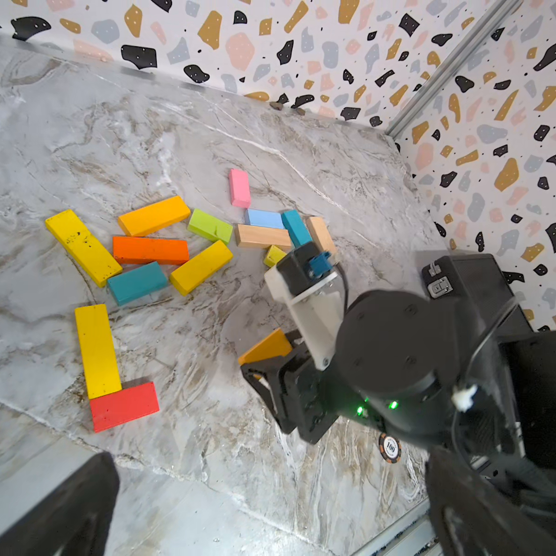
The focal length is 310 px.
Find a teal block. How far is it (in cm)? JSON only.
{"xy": [143, 281], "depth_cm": 37.1}
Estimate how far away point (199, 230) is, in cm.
44.0
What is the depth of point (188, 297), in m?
0.404
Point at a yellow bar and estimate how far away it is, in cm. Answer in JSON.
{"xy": [208, 261], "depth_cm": 42.2}
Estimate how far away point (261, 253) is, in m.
0.486
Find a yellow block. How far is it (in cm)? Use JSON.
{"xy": [66, 226], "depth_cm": 35.7}
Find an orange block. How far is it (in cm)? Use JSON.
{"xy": [131, 249], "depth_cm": 38.1}
